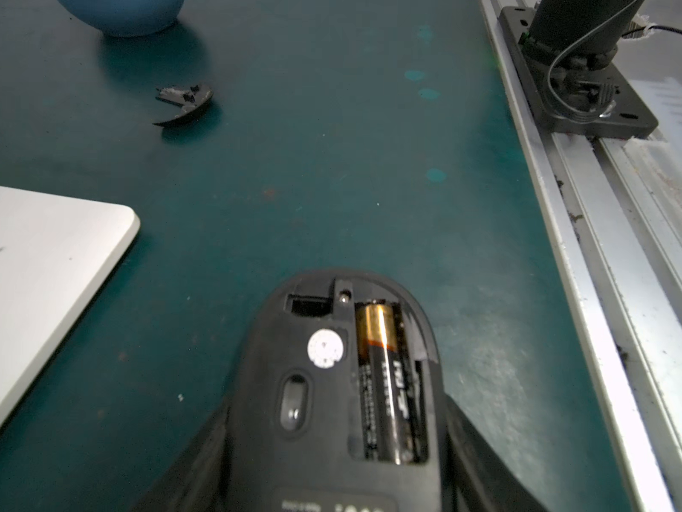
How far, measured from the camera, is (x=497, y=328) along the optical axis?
0.117 meters

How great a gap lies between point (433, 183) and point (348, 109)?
0.086 m

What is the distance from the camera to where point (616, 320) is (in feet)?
0.401

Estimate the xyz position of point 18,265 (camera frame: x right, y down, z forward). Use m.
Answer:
(-0.137, 0.004, 0.120)

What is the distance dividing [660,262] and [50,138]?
34.9 centimetres

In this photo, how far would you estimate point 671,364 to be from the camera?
0.366ft

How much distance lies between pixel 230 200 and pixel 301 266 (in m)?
0.057

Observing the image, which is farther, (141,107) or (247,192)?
(141,107)

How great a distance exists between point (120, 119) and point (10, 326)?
0.469 feet

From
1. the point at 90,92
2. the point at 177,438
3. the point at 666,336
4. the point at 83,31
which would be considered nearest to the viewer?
the point at 177,438

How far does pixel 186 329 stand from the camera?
11.4 centimetres

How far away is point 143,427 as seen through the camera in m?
0.095

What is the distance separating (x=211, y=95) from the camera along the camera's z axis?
20.3cm

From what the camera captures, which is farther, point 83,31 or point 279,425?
point 83,31

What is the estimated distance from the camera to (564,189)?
0.537ft

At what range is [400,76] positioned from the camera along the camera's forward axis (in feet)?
0.756

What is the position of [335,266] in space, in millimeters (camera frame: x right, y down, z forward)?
(-3, 4, 131)

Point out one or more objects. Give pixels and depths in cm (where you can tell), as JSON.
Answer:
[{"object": "loose black battery cover", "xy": [185, 103], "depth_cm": 20.0}, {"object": "black mouse", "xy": [332, 376]}, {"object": "blue bowl", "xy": [124, 13]}]
